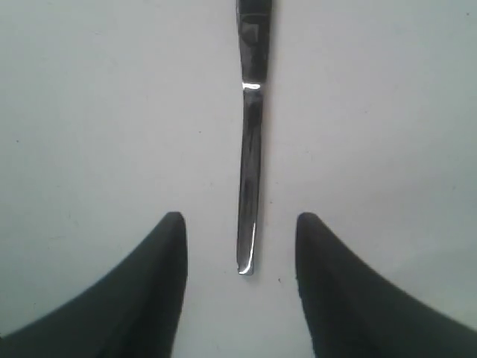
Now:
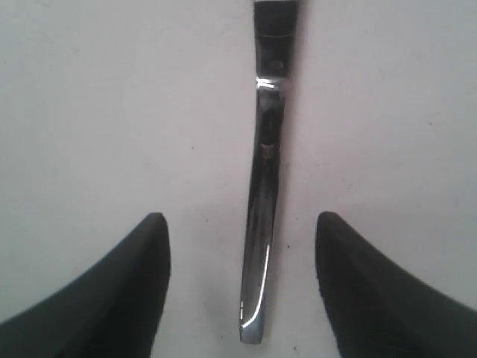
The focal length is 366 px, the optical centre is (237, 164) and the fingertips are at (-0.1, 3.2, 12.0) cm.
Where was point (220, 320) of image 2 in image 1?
[222, 260]
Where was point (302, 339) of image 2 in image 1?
[284, 274]
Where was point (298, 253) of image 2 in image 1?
[279, 208]
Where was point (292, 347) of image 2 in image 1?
[277, 278]
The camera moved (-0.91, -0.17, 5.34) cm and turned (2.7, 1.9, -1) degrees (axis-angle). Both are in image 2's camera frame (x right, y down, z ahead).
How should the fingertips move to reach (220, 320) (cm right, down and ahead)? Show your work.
Match in image 1: (222, 260)
Lens distortion: small
Without the rotation = (222, 260) rotated by (-2.7, -1.9, 1) degrees = (208, 279)
Disparity in y = 279 - 320 = -41 px
Pixels from centre = 279 - 164 = 115 px
Depth = (focal length · move down - pixels from centre · move ahead) / disparity = (366 · (-0.17) - 115 · 5.34) / (-41) = (-62.22 - 614.1) / (-41) = -676.32 / (-41) = 16.5 cm
Right of the camera = (x - centre x) · depth / focal length = (220 - 237) · 16.5 / 366 = -0.8 cm
Down from the camera = (y - centre y) · depth / focal length = (320 - 164) · 16.5 / 366 = 7.0 cm
From the fingertips = (right, down, depth) - fingertips = (-0.8, 7.0, 16.5) - (-0.1, 3.2, 12.0) = (-0.7, 3.8, 4.5) cm
Would closing now pinch that exact spot? no
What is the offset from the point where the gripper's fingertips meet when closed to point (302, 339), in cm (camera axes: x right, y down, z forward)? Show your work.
Match in image 1: (284, 274)
Lens distortion: small
Without the rotation = (284, 274) rotated by (-2.7, -1.9, 1) degrees = (270, 293)
Disparity in y = 293 - 339 = -46 px
Pixels from centre = 293 - 164 = 129 px
Depth = (focal length · move down - pixels from centre · move ahead) / disparity = (366 · (-0.17) - 129 · 5.34) / (-46) = (-62.22 - 688.86) / (-46) = -751.08 / (-46) = 16.3 cm
Right of the camera = (x - centre x) · depth / focal length = (302 - 237) · 16.3 / 366 = 2.9 cm
Down from the camera = (y - centre y) · depth / focal length = (339 - 164) · 16.3 / 366 = 7.8 cm
From the fingertips = (right, down, depth) - fingertips = (2.9, 7.8, 16.3) - (-0.1, 3.2, 12.0) = (3.0, 4.6, 4.3) cm
Would closing now pinch that exact spot? no
